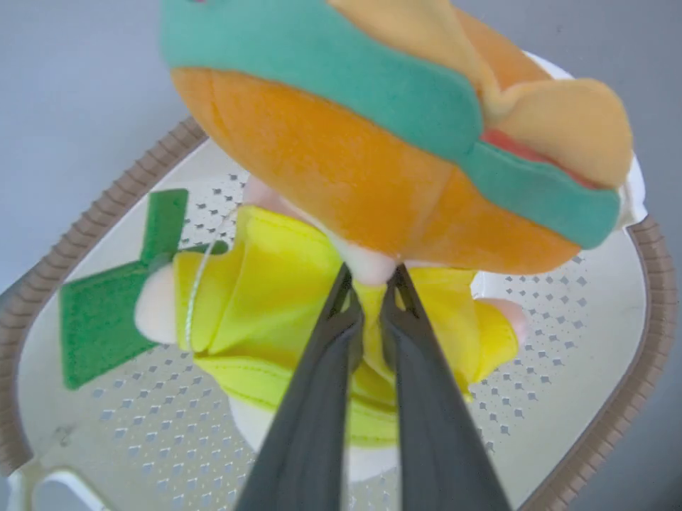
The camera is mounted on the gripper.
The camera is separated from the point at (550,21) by 12.8 in.
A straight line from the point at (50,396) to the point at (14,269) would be 6.0 in long.
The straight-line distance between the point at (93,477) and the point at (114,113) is 7.8 in.
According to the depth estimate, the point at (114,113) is 8.3 in from the camera.
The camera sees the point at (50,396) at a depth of 7.2 in.
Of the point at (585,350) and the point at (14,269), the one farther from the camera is the point at (14,269).
